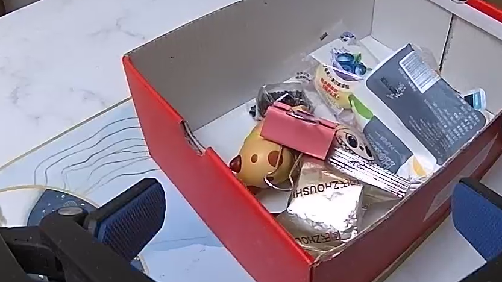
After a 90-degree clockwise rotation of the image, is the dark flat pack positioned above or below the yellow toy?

below

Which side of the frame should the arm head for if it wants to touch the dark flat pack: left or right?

right

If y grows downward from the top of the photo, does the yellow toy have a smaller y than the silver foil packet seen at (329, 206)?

yes

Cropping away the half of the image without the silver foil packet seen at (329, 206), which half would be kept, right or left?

right

